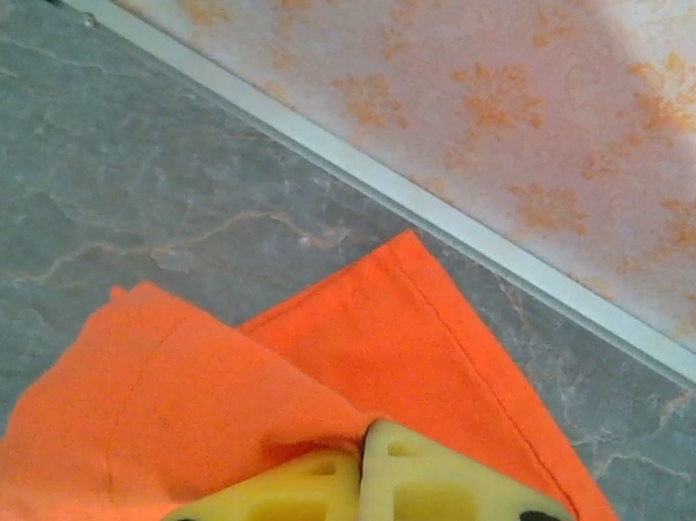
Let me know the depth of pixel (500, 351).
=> 34.3 centimeters
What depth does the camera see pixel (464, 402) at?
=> 32.8 centimeters
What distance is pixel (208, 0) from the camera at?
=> 35.9 centimeters
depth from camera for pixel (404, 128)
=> 36.5 centimeters
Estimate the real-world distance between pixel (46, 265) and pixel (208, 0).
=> 20.4 centimeters
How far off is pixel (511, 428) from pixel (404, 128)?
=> 20.9 centimeters
